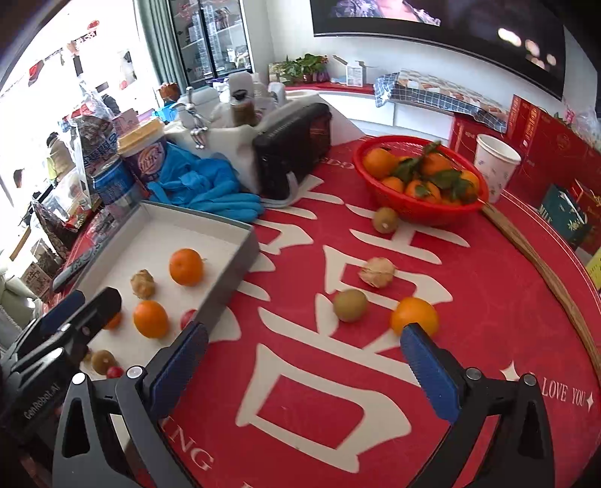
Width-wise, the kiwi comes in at 0.027 m.
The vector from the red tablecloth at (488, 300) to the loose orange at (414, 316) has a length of 0.103 m.
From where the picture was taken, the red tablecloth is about 0.168 m away.
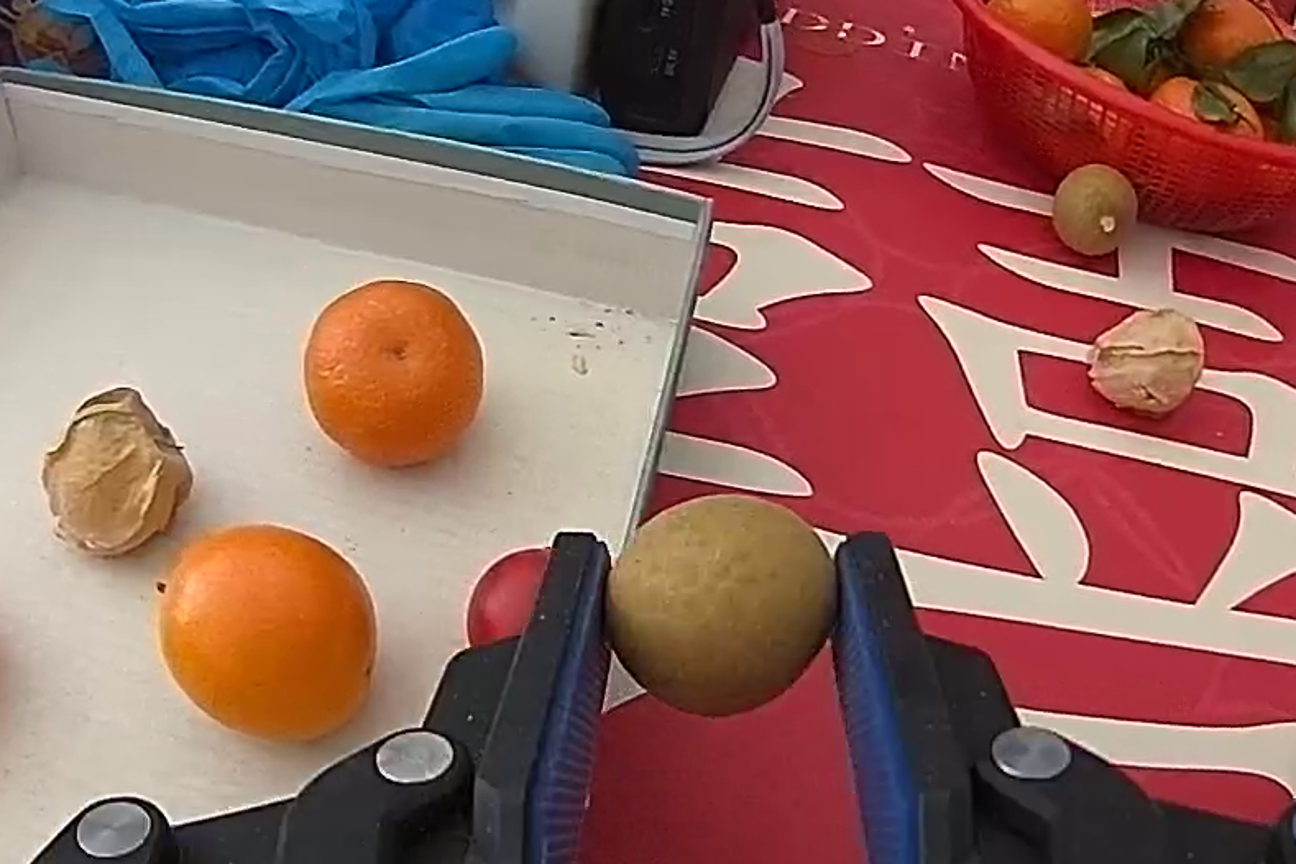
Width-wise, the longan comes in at 0.025 m.
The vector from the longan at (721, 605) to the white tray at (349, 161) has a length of 0.166 m.
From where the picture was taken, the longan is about 0.105 m away.
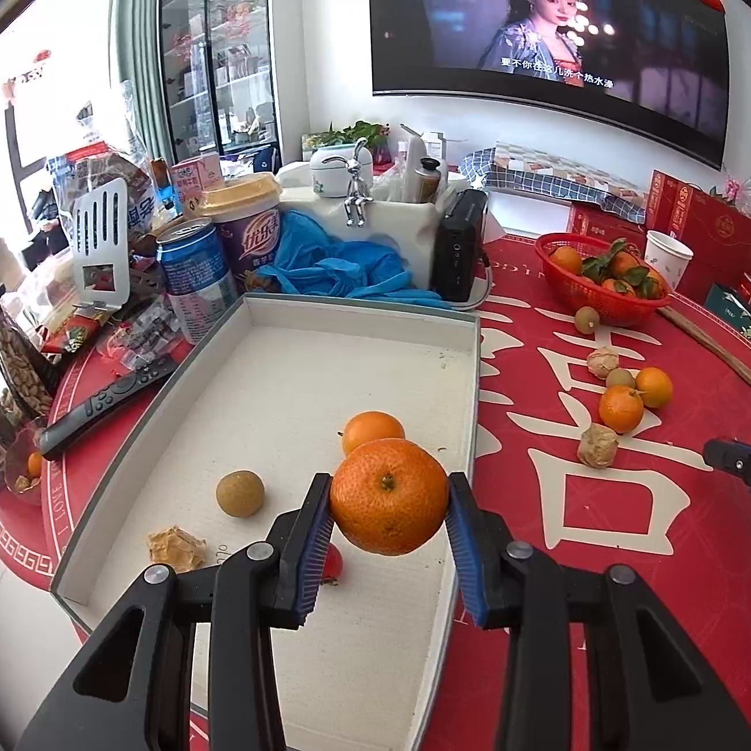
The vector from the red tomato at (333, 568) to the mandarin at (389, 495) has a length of 0.084 m.
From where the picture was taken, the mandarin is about 0.095 m away.
